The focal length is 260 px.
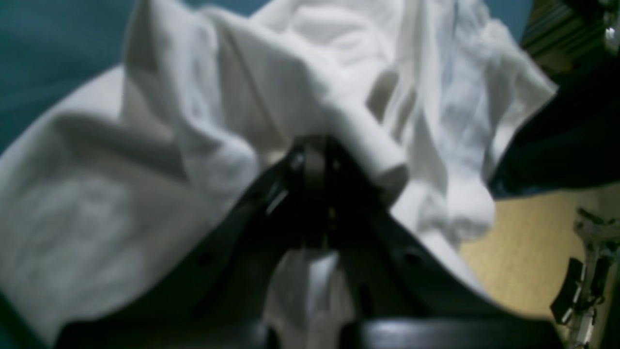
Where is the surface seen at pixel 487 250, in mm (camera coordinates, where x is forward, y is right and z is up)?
(1121, 738, -315)

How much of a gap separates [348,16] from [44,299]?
0.805 ft

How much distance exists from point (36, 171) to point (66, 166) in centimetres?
1.1

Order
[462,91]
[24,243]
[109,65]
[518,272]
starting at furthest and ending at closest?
1. [518,272]
2. [462,91]
3. [109,65]
4. [24,243]

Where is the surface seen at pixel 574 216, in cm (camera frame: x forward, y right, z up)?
(134.3, 134.6, -20.3)

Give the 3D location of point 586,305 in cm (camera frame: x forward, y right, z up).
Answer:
(117.0, 123.5, -58.2)

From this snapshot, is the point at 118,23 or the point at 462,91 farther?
the point at 462,91

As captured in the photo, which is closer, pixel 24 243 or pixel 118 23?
pixel 24 243

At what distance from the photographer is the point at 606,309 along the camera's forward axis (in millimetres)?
1177

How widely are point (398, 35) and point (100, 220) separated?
0.228 m

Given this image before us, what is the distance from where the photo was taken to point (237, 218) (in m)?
0.076

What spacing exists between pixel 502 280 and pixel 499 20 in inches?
46.80

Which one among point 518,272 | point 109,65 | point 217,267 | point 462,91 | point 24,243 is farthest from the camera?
point 518,272

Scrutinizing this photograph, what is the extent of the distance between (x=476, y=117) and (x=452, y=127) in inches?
1.00

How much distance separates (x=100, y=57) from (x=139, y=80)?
0.044m

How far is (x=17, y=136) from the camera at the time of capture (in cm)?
13.1

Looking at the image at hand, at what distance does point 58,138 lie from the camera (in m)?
0.120

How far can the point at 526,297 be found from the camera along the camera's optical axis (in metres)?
1.130

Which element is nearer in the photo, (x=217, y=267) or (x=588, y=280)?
(x=217, y=267)

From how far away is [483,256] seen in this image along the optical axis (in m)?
1.111

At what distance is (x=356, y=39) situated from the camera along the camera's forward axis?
19.6 centimetres

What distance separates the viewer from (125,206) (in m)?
0.129

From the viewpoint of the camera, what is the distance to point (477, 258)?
109.8cm
